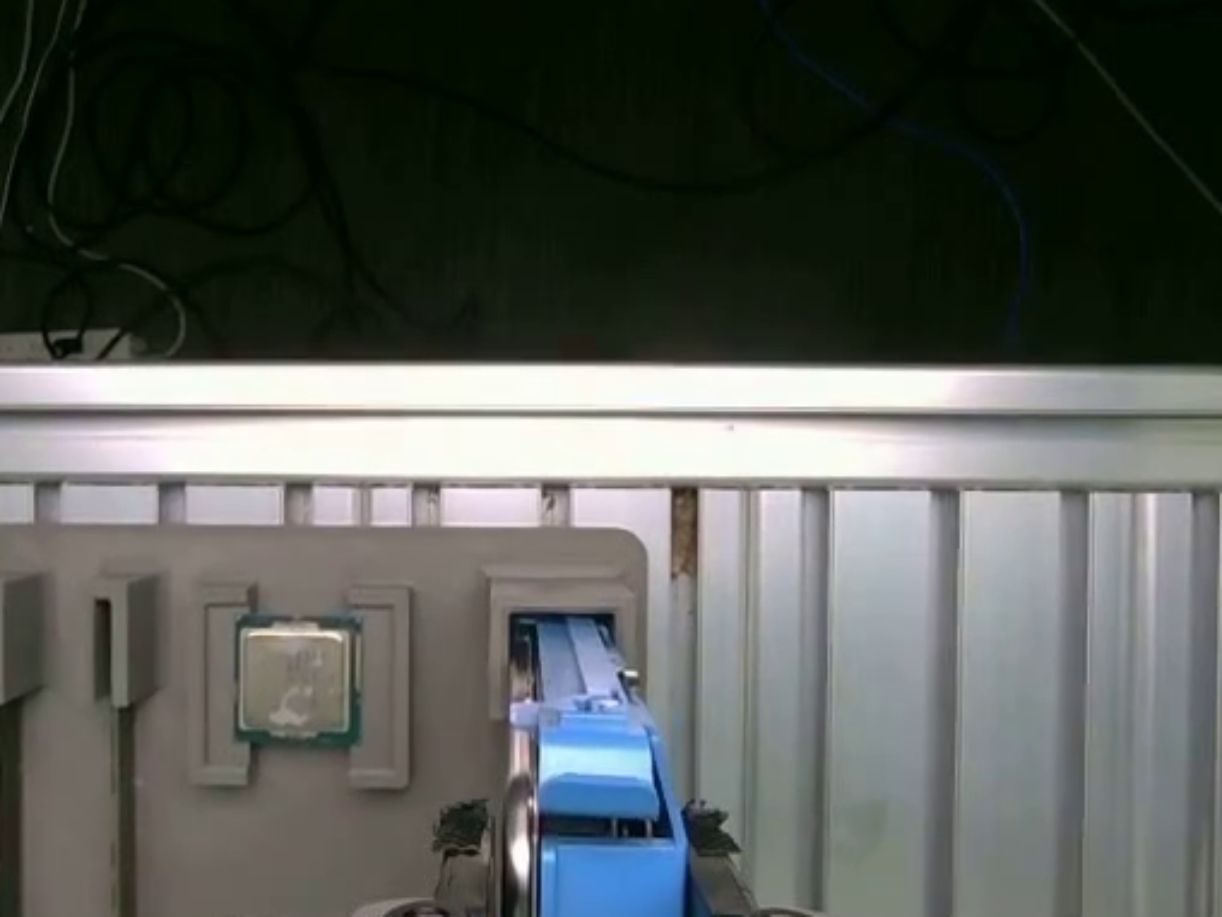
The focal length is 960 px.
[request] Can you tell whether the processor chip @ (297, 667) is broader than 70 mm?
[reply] Nope
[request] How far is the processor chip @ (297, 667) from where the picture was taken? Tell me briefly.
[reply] The distance from the camera to the processor chip @ (297, 667) is 277 mm.
